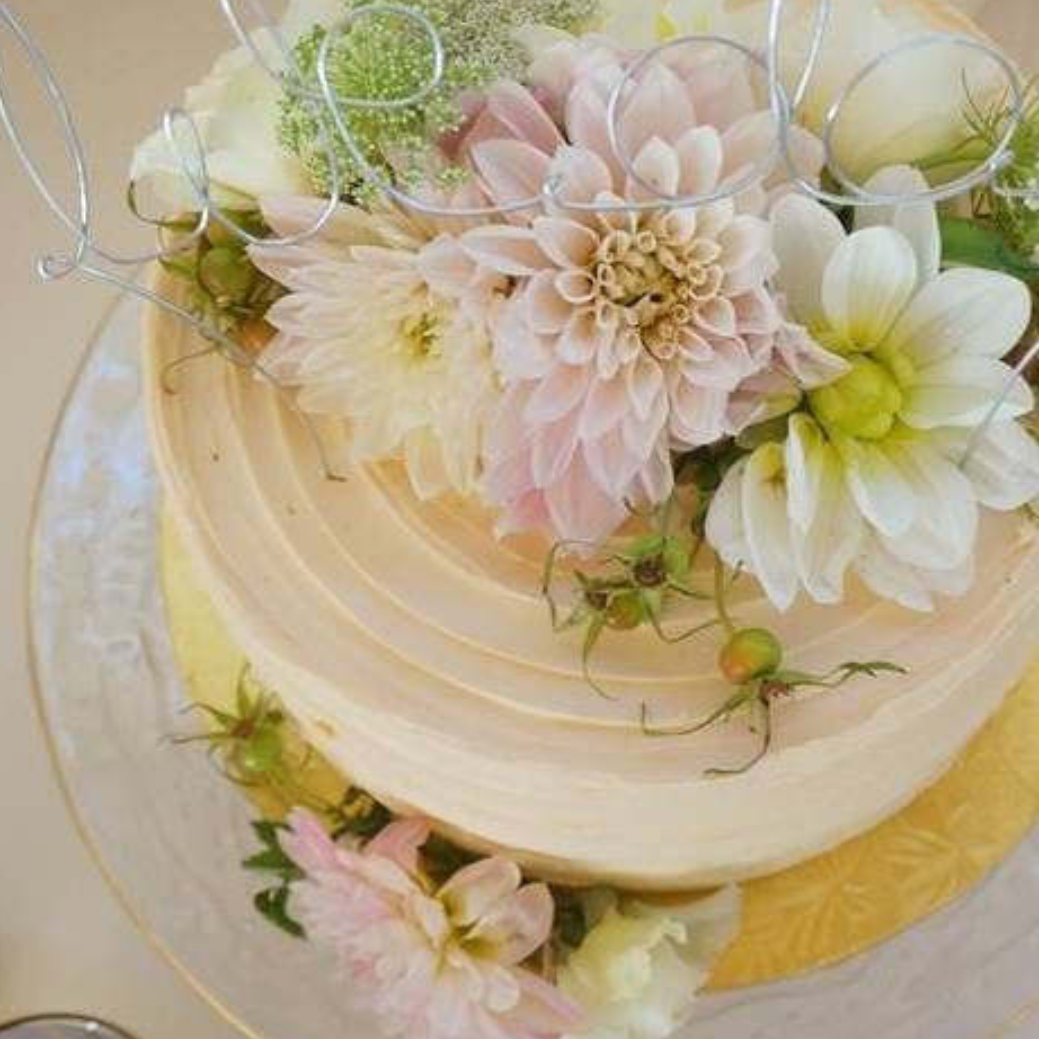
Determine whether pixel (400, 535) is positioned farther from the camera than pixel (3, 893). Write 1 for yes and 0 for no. 0
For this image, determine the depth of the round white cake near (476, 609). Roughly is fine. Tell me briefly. The estimated depth of the round white cake near (476, 609) from the camera is 18 in.
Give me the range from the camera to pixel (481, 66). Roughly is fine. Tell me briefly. The camera is separated from pixel (481, 66) by 16 in.
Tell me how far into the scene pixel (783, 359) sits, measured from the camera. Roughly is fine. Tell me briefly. Pixel (783, 359) sits 16 in from the camera.
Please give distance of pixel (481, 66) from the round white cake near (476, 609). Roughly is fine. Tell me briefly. The distance from pixel (481, 66) to the round white cake near (476, 609) is 4 in.
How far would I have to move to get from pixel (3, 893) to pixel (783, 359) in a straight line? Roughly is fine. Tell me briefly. The actual distance between pixel (3, 893) and pixel (783, 359) is close to 12 in.
